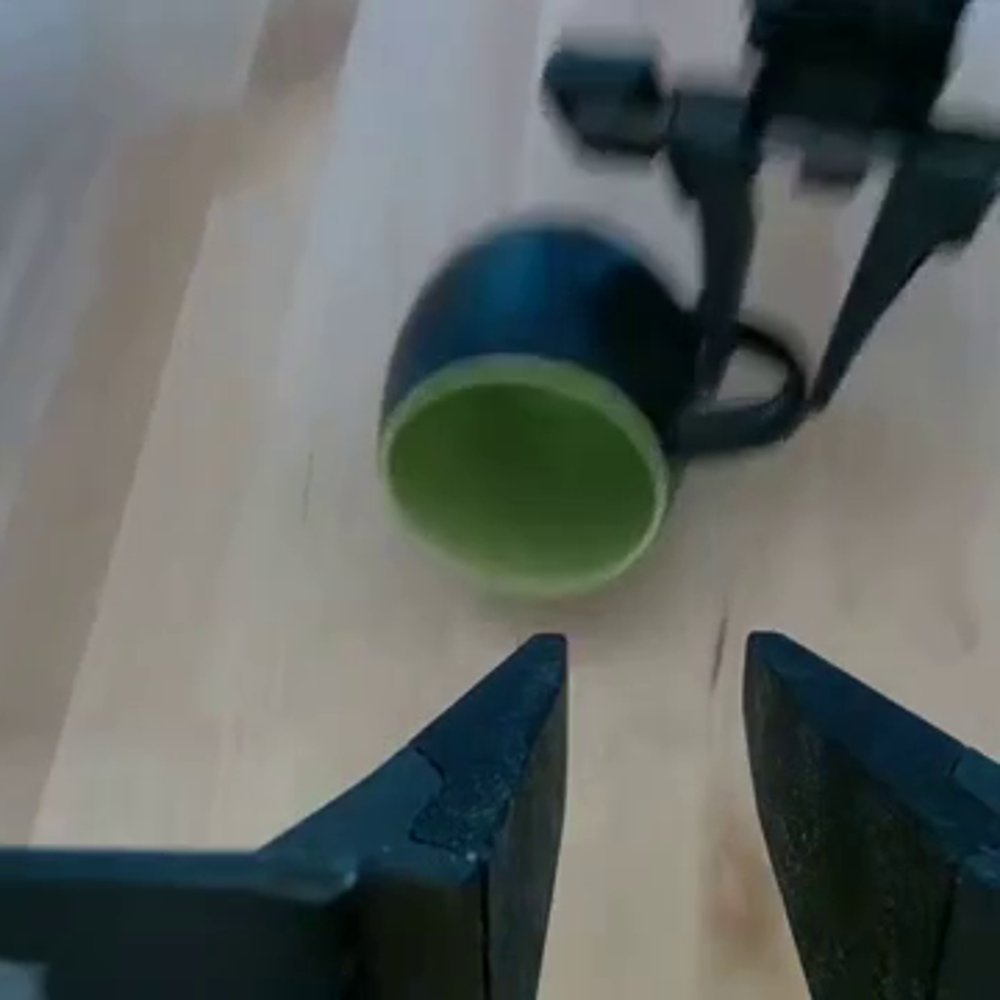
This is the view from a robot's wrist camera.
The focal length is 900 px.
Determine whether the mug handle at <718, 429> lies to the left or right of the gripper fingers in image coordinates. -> right
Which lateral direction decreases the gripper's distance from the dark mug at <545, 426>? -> left
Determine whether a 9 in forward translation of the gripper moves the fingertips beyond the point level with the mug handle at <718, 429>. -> yes
